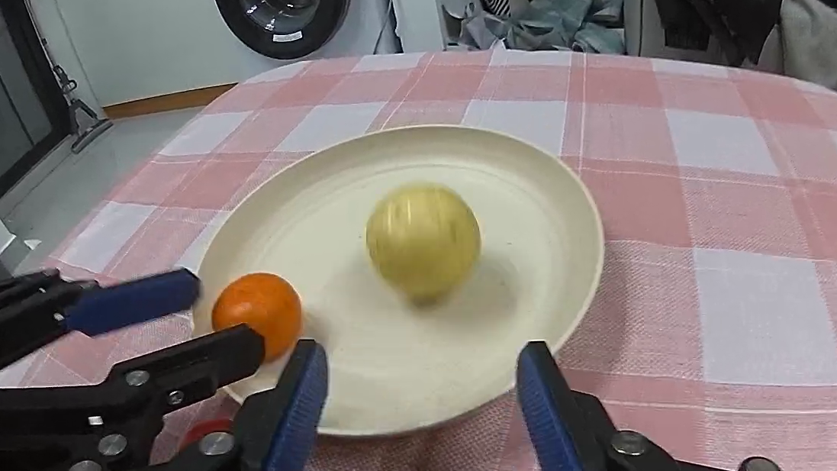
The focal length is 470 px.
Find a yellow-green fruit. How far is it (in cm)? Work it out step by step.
Position in the image: (422, 237)
Endpoints: (382, 198), (465, 281)
Span in pixels = sqrt((465 - 382)^2 + (281 - 198)^2) = 117 px
Real span ≈ 4.8 cm
Distance from the camera = focal length * real span / span in pixels = 470 * 4.8 / 117 = 19.3 cm
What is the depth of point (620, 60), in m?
0.374
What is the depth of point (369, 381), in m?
0.185
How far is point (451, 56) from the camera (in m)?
0.438
